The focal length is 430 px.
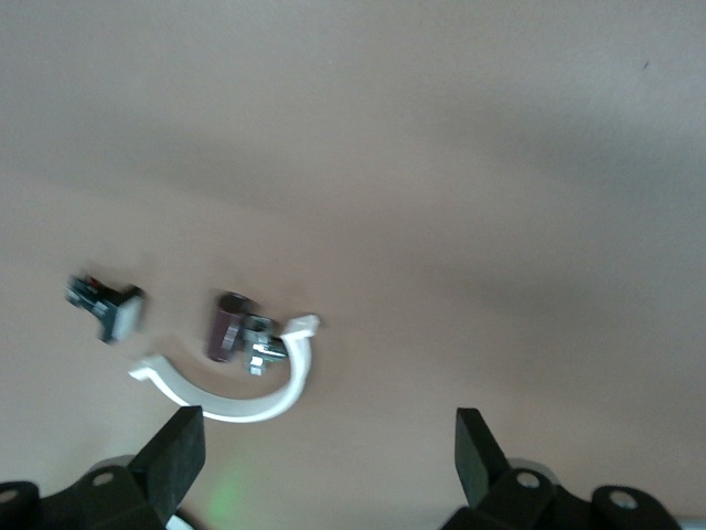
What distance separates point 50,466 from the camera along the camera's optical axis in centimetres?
53.8

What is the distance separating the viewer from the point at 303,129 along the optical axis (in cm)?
31.3

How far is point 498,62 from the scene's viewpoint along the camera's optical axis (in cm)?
28.0

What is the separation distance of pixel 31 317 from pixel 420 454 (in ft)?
1.395

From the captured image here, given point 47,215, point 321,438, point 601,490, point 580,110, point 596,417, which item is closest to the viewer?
point 601,490

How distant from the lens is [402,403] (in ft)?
1.407

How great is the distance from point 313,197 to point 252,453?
0.318m

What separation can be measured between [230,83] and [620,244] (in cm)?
31.8

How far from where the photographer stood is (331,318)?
0.389m

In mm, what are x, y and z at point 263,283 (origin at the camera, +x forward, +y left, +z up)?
(379, 83, -12)

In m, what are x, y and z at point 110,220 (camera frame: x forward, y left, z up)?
(0.365, 0.211, 0.042)

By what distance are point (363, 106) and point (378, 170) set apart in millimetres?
47

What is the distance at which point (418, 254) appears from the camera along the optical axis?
1.152 ft

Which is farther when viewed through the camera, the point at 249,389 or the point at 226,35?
the point at 249,389

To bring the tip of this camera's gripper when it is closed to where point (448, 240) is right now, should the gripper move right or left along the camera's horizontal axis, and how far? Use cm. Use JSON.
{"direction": "right", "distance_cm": 8.4}

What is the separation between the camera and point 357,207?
337 mm

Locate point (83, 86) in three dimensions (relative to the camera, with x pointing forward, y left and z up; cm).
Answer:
(31.4, 20.3, 13.6)

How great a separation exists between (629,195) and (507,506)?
29.4 cm

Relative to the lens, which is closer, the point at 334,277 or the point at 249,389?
the point at 334,277

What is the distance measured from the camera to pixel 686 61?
27.0 cm

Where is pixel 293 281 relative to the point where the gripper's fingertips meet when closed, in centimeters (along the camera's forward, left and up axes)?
(21.0, 4.4, 5.2)

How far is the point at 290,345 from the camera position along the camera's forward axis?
378mm

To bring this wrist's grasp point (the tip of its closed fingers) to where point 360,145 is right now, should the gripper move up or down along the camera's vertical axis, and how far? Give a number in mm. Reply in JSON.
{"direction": "up", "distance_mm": 154}

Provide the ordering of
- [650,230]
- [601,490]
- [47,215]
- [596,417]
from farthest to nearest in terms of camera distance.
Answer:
[596,417] → [47,215] → [650,230] → [601,490]

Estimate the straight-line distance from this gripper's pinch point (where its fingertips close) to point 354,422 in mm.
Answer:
300

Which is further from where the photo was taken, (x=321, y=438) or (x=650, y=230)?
(x=321, y=438)

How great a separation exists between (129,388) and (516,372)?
400 millimetres
